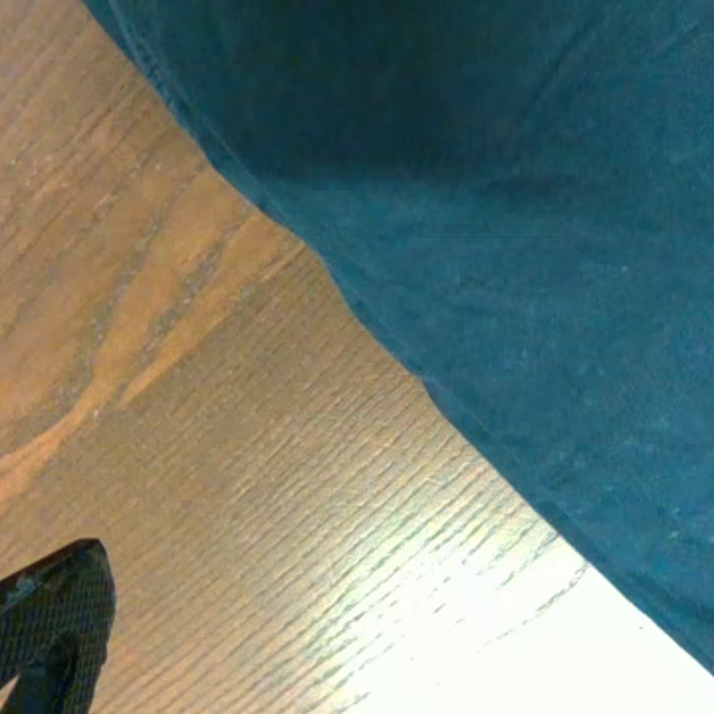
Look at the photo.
In this image, the navy garment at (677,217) sits on the gripper's right.
The approach-axis offset between the TCP and the navy garment is 15.0 cm.
Aligning the fingers with the navy garment, as seen in the wrist camera, takes a vertical move of 2.2 cm up.
